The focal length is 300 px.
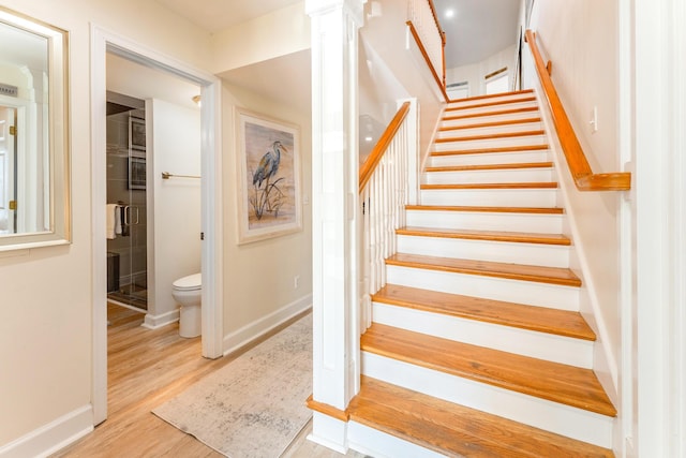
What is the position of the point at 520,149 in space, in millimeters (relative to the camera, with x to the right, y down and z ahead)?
(1514, -677, 2527)

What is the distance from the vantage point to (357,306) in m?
1.42

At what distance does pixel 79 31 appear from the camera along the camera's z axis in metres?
1.46

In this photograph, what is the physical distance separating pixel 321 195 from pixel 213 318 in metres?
1.45

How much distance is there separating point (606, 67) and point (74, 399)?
2774 millimetres

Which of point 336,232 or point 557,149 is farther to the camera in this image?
point 557,149

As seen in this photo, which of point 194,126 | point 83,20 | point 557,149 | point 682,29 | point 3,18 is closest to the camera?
point 682,29

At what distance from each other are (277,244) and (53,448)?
5.97 ft

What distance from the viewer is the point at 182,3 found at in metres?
1.81

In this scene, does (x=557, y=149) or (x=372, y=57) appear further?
(x=557, y=149)

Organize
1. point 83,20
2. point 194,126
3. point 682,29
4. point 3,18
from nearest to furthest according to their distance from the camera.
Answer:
point 682,29 < point 3,18 < point 83,20 < point 194,126

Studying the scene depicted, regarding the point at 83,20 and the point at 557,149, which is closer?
the point at 83,20

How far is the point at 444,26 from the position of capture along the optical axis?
5379mm

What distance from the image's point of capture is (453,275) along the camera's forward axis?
1.73 metres

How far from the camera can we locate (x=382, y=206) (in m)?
1.87

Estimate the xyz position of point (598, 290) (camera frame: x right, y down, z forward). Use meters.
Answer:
(1.08, 0.26, 1.25)

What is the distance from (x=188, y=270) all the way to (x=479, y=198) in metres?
2.91

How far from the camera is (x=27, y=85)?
1.32 metres

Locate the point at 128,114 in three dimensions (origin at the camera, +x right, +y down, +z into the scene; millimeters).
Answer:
(-2231, -1191, 3074)

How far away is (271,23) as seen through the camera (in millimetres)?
1919

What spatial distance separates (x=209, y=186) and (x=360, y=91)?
132cm

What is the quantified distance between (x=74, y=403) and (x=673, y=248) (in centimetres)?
240

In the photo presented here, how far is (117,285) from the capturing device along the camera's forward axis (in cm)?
338
